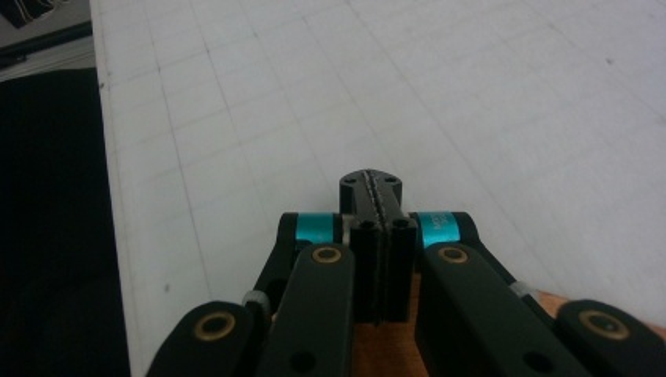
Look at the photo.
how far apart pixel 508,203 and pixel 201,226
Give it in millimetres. Approx. 103 millimeters
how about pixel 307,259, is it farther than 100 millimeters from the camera No
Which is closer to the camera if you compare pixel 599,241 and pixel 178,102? Pixel 599,241
